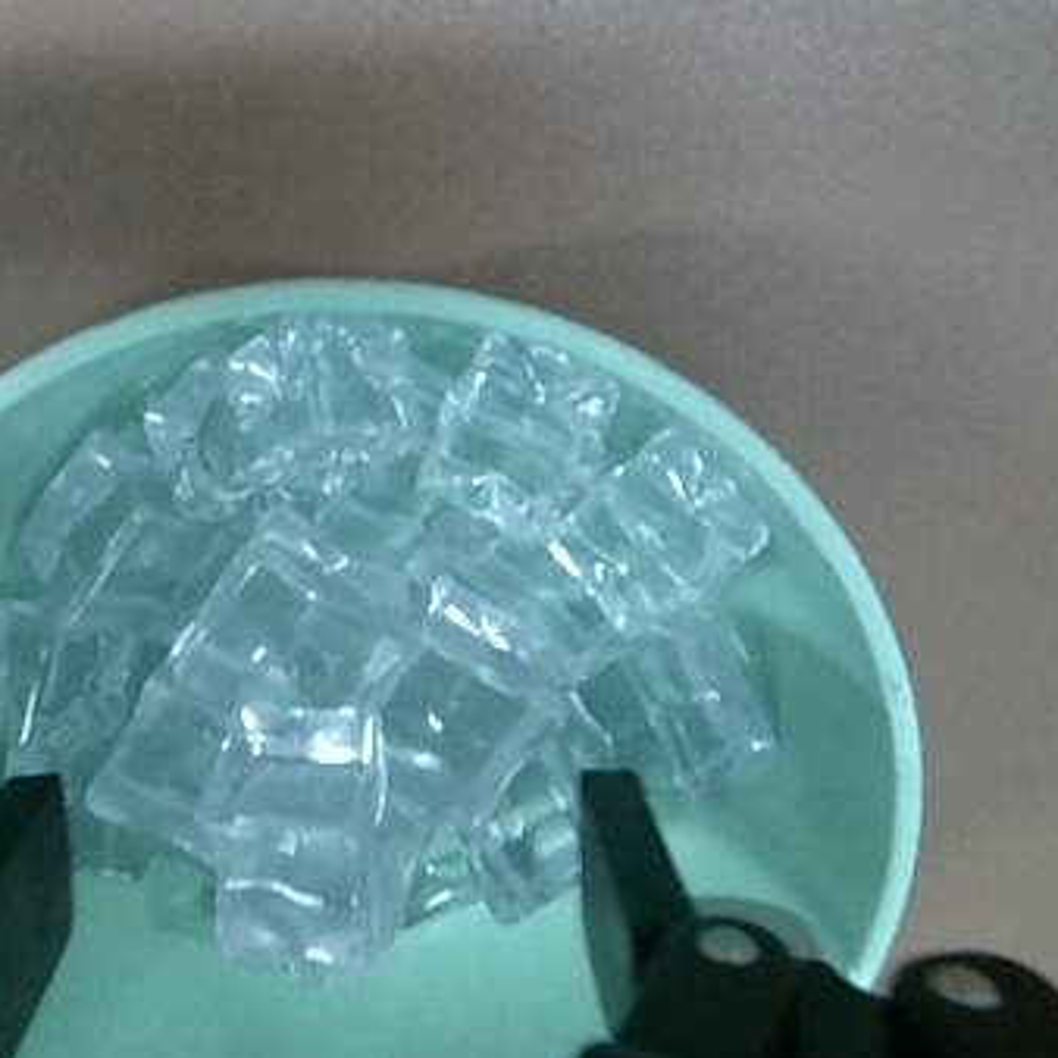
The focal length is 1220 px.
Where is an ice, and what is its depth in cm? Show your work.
Location: (514, 452)
Edge pixels: (445, 400), (597, 473)
Apparent size = sqrt((597 - 445)^2 + (473 - 400)^2) = 169 px
Real size ≈ 2.1 cm
Depth = focal length * real size / apparent size = 1220 * 2.1 / 169 = 15.2 cm
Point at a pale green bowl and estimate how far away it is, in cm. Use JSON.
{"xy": [461, 1031], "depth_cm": 18.0}
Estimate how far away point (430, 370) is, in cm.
15.1
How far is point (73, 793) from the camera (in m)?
0.18
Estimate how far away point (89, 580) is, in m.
0.17
